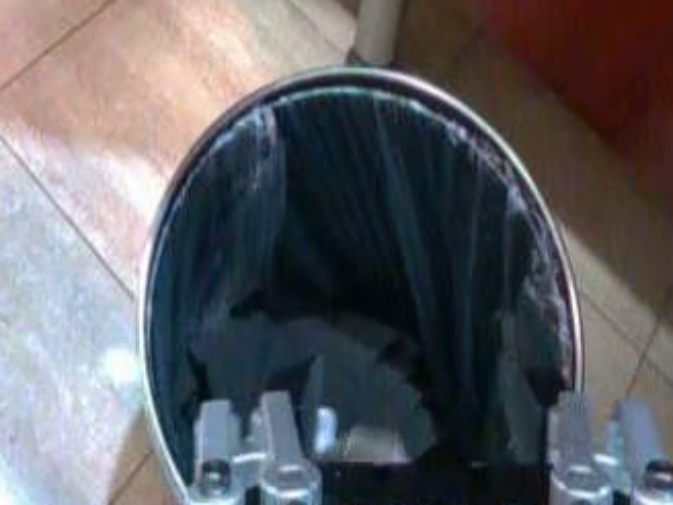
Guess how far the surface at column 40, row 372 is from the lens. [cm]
53.3 cm

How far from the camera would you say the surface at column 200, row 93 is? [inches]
25.1 in

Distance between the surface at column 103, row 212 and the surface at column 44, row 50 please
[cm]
14.4 cm

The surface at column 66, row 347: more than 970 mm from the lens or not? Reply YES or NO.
NO

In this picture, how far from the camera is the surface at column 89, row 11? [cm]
65.1 cm

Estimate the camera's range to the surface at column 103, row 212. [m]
0.584 m

